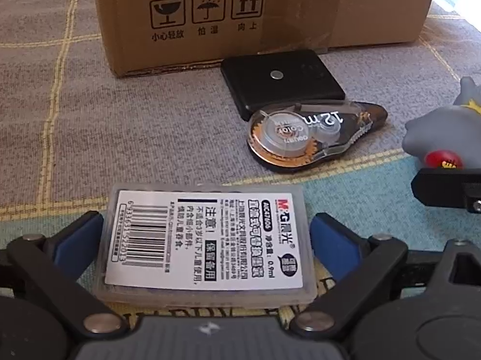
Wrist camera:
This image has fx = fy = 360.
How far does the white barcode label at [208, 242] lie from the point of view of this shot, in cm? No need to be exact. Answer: 14
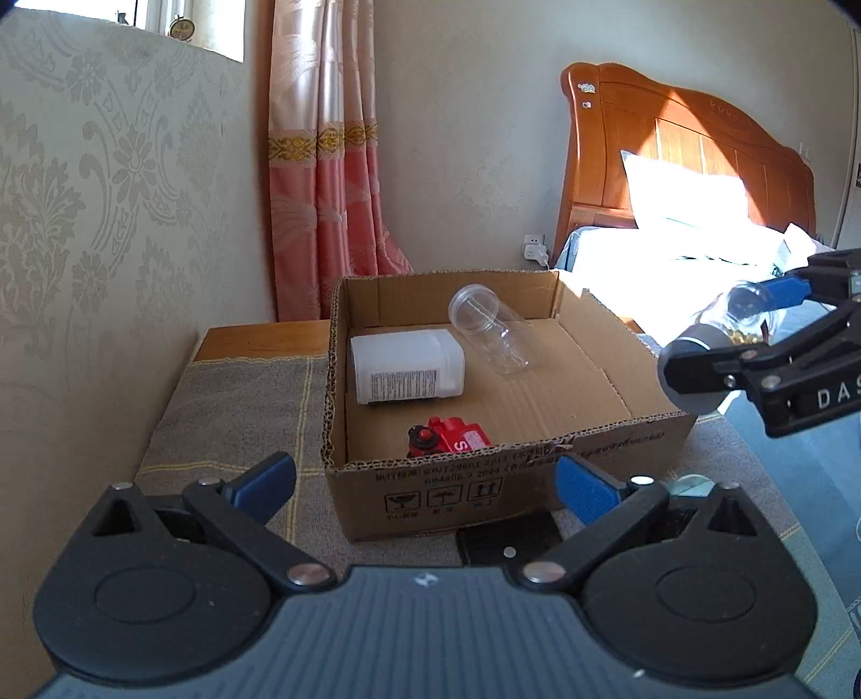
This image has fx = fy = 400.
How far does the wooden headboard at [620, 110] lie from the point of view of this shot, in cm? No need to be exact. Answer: 110
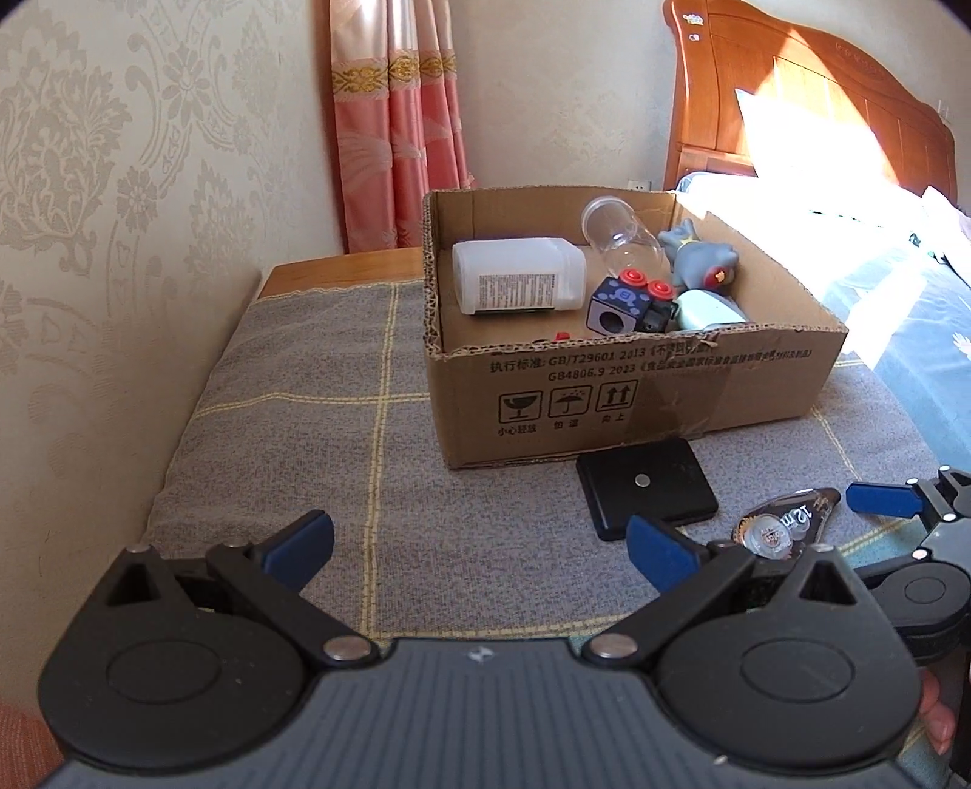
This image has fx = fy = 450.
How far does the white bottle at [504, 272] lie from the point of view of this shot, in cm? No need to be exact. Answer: 28
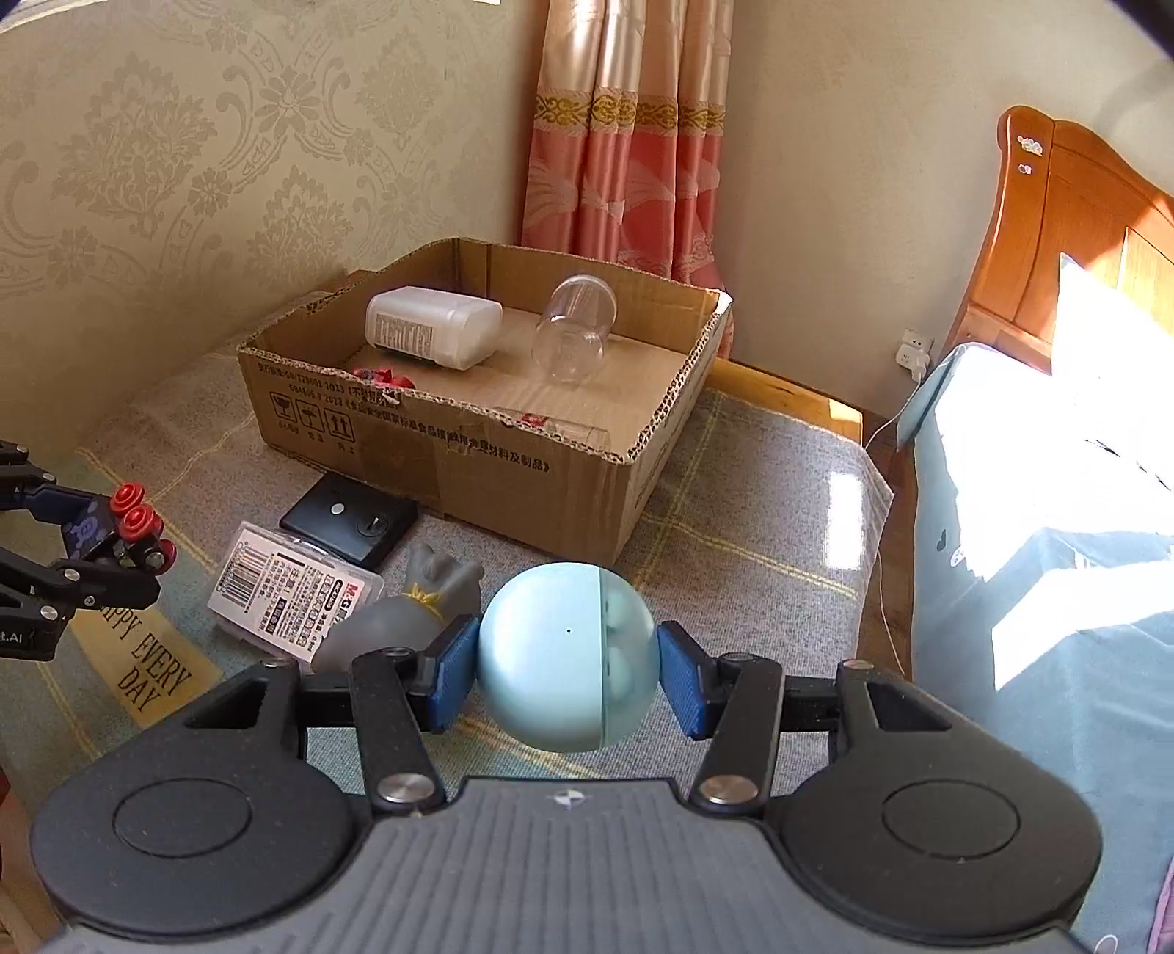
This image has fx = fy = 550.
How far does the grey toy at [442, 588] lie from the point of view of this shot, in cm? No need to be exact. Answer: 22
